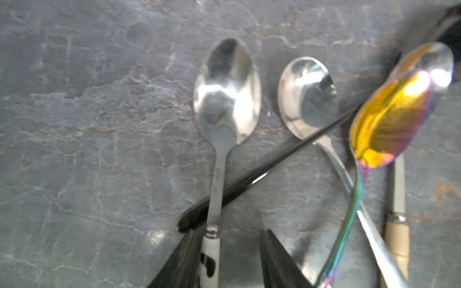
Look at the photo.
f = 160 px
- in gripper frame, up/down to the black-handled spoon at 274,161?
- The up/down move of the end effector in its own frame that lines it up with the black-handled spoon at 274,161 is 3.4 cm up.
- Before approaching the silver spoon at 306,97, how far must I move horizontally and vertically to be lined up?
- To center the silver spoon at 306,97 on the tool axis, the gripper moves 4.6 cm to the right and 6.9 cm up.
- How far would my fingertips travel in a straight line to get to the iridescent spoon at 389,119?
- The iridescent spoon at 389,119 sits 11.0 cm from the gripper's fingertips.
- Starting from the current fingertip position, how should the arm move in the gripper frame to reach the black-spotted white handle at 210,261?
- The TCP reaches the black-spotted white handle at 210,261 after a tool-frame translation of 1.0 cm to the left, 0.2 cm down and 1.2 cm back.
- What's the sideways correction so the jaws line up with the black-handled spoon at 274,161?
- The side-to-side move that centers the gripper on the black-handled spoon at 274,161 is 2.8 cm to the right.
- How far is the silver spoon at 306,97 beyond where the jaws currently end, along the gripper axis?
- Depth-wise, along the approach, the silver spoon at 306,97 lies in front of the fingers by 3.6 cm.
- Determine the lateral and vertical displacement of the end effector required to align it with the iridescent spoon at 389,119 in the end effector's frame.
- Aligning the claw with the iridescent spoon at 389,119 in the tool frame takes 8.9 cm to the right and 6.0 cm up.
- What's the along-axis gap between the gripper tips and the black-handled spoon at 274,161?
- The gripper's remaining advance to be level with the black-handled spoon at 274,161 is 2.3 cm.
